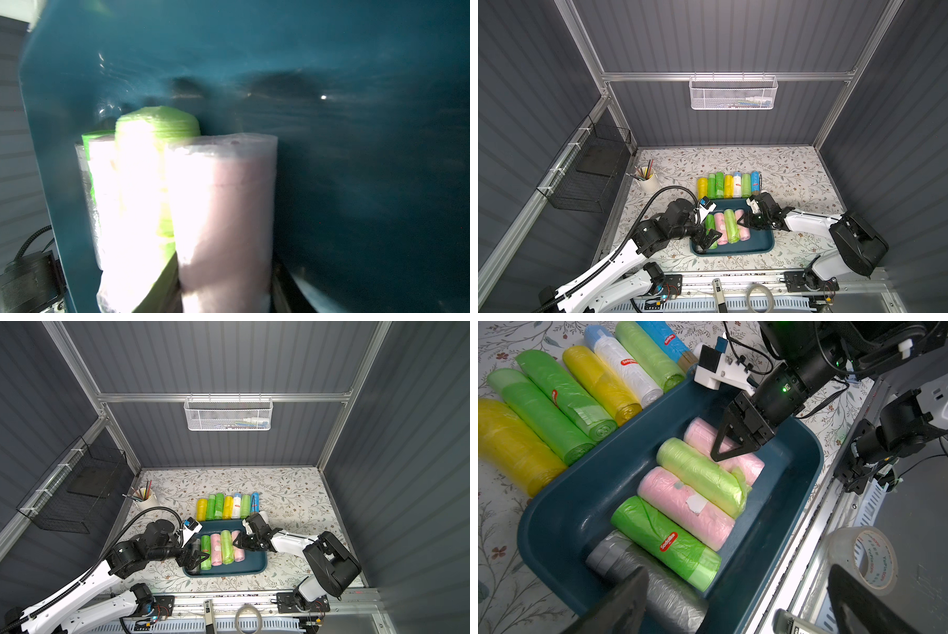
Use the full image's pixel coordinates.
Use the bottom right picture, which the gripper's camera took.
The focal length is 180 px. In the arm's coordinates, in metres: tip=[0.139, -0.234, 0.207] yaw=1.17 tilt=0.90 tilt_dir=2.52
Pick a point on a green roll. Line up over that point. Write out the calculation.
Green roll: pixel (663, 534)
Spot straight below the gripper: (706, 561)
Gap right in the image ≈ -0.054 m
Gap up in the image ≈ 0.030 m
Image right, in the arm's axes = (cos(yaw), sin(yaw)) = (cos(1.17), sin(1.17)) = (0.390, 0.921)
Image up, in the arm's axes = (-sin(yaw), cos(yaw)) = (-0.921, 0.390)
Move = gap right × image right + gap up × image up = -0.054 × (0.390, 0.921) + 0.030 × (-0.921, 0.390) = (-0.049, -0.038) m
Goal = tip + move = (0.139, -0.234) + (-0.049, -0.038) = (0.090, -0.272) m
Distance to move = √((-0.049)² + (-0.038)²) = 0.062 m
Lined up already (within 0.02 m)? 0.062 ≥ 0.02, so no
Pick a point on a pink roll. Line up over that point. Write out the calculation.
Pink roll: pixel (686, 506)
Spot straight below the gripper: (706, 561)
Gap right in the image ≈ -0.030 m
Gap up in the image ≈ 0.060 m
Image right, in the arm's axes = (cos(yaw), sin(yaw)) = (cos(1.17), sin(1.17)) = (0.390, 0.921)
Image up, in the arm's axes = (-sin(yaw), cos(yaw)) = (-0.921, 0.390)
Move = gap right × image right + gap up × image up = -0.030 × (0.390, 0.921) + 0.060 × (-0.921, 0.390) = (-0.067, -0.004) m
Goal = tip + move = (0.139, -0.234) + (-0.067, -0.004) = (0.072, -0.238) m
Distance to move = √((-0.067)² + (-0.004)²) = 0.067 m
Lined up already (within 0.02 m)? 0.067 ≥ 0.02, so no
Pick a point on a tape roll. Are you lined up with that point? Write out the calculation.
Tape roll: pixel (870, 556)
Spot straight below the gripper: (706, 561)
Gap right in the image ≈ 0.304 m
Gap up in the image ≈ 0.002 m
Image right, in the arm's axes = (cos(yaw), sin(yaw)) = (cos(1.17), sin(1.17)) = (0.390, 0.921)
Image up, in the arm's axes = (-sin(yaw), cos(yaw)) = (-0.921, 0.390)
Move = gap right × image right + gap up × image up = 0.304 × (0.390, 0.921) + 0.002 × (-0.921, 0.390) = (0.117, 0.281) m
Goal = tip + move = (0.139, -0.234) + (0.117, 0.281) = (0.256, 0.047) m
Distance to move = √(0.117² + 0.281²) = 0.304 m
Lined up (within 0.02 m)? 0.304 ≥ 0.02, so no
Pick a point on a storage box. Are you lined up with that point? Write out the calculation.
Storage box: pixel (590, 484)
Spot straight below the gripper: (706, 561)
Gap right in the image ≈ -0.148 m
Gap up in the image ≈ 0.086 m
Image right, in the arm's axes = (cos(yaw), sin(yaw)) = (cos(1.17), sin(1.17)) = (0.390, 0.921)
Image up, in the arm's axes = (-sin(yaw), cos(yaw)) = (-0.921, 0.390)
Move = gap right × image right + gap up × image up = -0.148 × (0.390, 0.921) + 0.086 × (-0.921, 0.390) = (-0.137, -0.103) m
Goal = tip + move = (0.139, -0.234) + (-0.137, -0.103) = (0.002, -0.337) m
Distance to move = √((-0.137)² + (-0.103)²) = 0.171 m
Lined up (within 0.02 m)? 0.171 ≥ 0.02, so no
